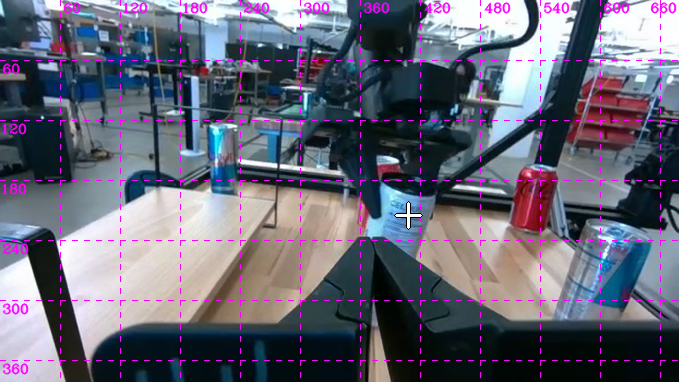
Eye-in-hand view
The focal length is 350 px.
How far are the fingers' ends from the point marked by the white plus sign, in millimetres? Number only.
211
